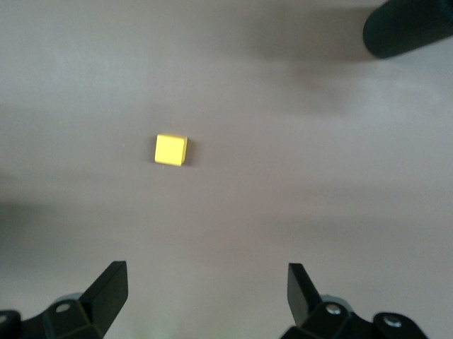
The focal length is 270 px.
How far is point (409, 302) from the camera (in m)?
0.623
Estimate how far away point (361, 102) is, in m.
0.538
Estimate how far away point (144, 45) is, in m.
0.514
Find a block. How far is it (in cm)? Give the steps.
Position in the image: (170, 150)
Edge pixels: (155, 148), (185, 151)
Apparent size = √((185 - 155)² + (151 - 148)²) = 30 px
True size ≈ 5.6 cm
Depth = focal length · true size / apparent size = 270 · 5.6 / 30 = 50.4 cm
